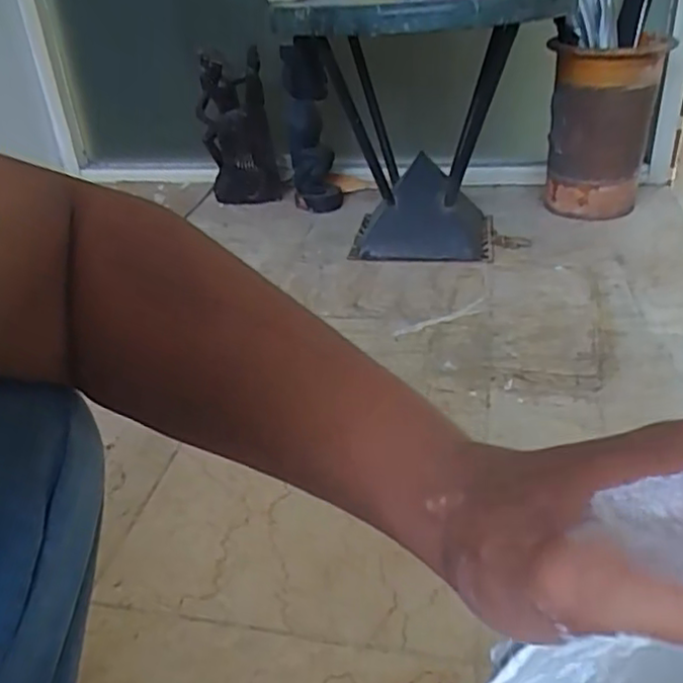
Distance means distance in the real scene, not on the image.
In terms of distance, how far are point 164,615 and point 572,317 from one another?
0.784m

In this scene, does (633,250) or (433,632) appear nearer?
(433,632)

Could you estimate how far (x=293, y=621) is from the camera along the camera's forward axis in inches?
26.73

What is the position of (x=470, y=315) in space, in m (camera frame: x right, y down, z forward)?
(0.215, -0.044, 1.136)

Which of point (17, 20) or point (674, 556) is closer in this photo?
point (674, 556)

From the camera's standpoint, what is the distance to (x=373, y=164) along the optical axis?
1.262 m

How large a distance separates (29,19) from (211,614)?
1474mm

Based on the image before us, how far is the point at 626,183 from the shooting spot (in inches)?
53.86

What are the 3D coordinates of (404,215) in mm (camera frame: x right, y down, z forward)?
(124, -251, 1336)

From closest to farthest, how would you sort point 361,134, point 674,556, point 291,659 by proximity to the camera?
point 674,556, point 291,659, point 361,134

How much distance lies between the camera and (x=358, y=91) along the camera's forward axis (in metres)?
1.324

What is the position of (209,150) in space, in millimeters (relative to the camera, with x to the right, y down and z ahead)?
(-296, -431, 1508)

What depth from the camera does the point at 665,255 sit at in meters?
1.273

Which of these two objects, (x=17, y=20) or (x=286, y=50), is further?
(x=17, y=20)

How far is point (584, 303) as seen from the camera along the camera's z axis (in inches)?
45.21

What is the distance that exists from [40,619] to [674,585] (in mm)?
303

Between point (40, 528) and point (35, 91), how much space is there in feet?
5.397

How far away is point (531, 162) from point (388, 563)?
1.109 m

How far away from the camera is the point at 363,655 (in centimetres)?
64.4

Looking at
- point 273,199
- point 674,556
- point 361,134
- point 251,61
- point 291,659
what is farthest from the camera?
point 273,199

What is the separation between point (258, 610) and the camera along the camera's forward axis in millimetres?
688

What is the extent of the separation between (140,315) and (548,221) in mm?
1290

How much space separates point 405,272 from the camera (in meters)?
1.319
